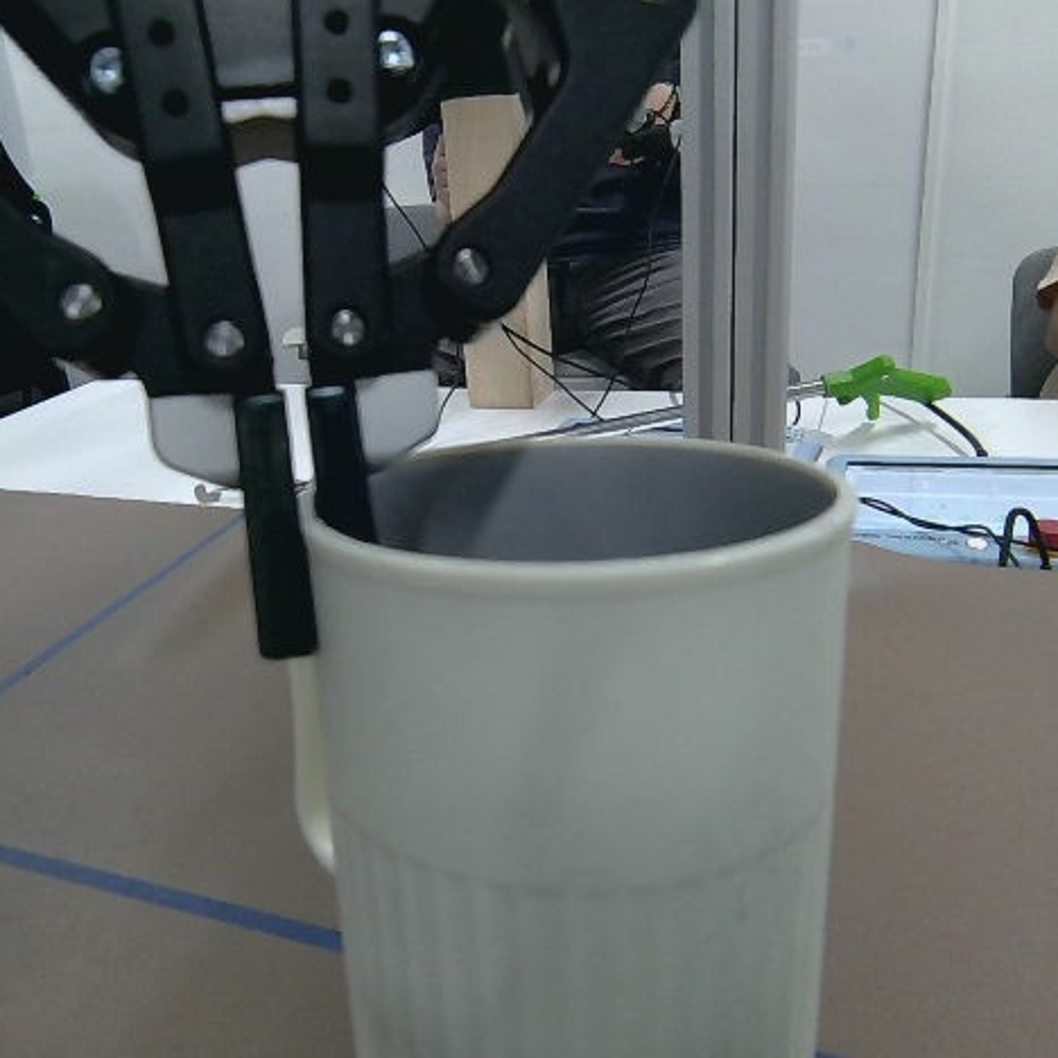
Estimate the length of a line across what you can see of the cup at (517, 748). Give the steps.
Actual size ≈ 7.6 cm
Endpoints: (315, 748), (837, 748)
Size in pixels = 837 - 315 = 522 px
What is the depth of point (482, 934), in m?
0.14
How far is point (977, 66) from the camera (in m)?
2.17
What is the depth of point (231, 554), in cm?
79.1
